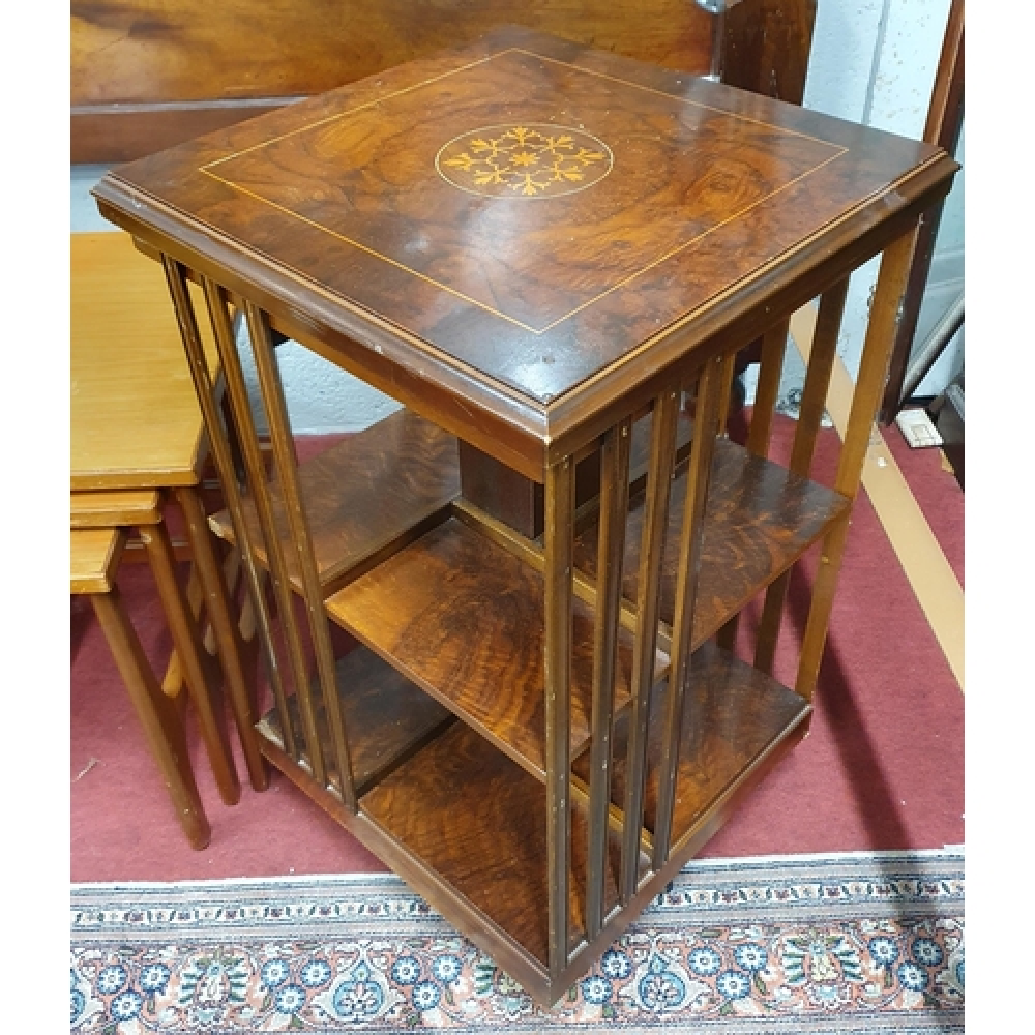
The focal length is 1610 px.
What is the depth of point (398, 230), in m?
1.375
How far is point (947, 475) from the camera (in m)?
2.440
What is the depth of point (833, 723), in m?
2.050
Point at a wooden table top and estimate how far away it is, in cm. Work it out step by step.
Pixel: (524, 226)
Opposite edges: (114, 220), (947, 189)
Span in pixels = √((947 - 114)² + (220 - 189)²) = 834 px
True span ≈ 72.0 cm
Depth = focal length × true span / span in pixels = 1610 × 72.0 / 834 = 139.0 cm
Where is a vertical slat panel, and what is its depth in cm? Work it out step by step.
Pixel: (607, 657)
Opposite edges: (590, 934), (624, 421)
Span in pixels = √((624 - 590)² + (934 - 421)²) = 514 px
True span ≈ 42.9 cm
Depth = focal length × true span / span in pixels = 1610 × 42.9 / 514 = 134.4 cm
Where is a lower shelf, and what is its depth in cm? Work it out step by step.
Pixel: (504, 812)
Opposite edges: (367, 845), (802, 733)
Span in pixels = √((802 - 367)² + (845 - 733)²) = 449 px
True span ≈ 49.9 cm
Depth = focal length × true span / span in pixels = 1610 × 49.9 / 449 = 178.9 cm
